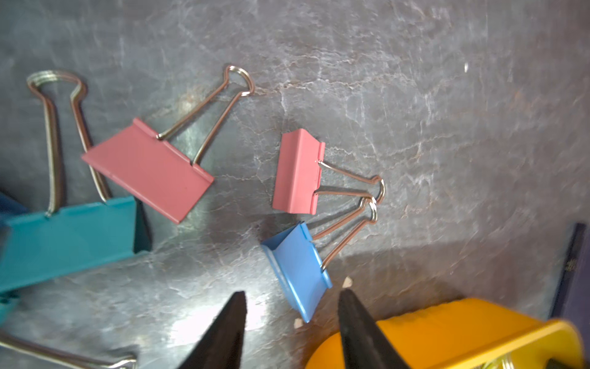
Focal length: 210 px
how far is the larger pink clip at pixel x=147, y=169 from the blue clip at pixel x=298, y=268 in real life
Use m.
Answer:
0.101
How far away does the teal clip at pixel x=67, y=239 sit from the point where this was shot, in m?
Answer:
0.098
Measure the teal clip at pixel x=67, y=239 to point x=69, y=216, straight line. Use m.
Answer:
0.012
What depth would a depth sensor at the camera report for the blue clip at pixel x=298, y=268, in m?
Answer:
0.132
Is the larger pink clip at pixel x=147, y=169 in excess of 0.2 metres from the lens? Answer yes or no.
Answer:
No
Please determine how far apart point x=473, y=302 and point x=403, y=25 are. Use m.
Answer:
0.259
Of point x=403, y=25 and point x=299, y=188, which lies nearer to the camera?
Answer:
point x=299, y=188
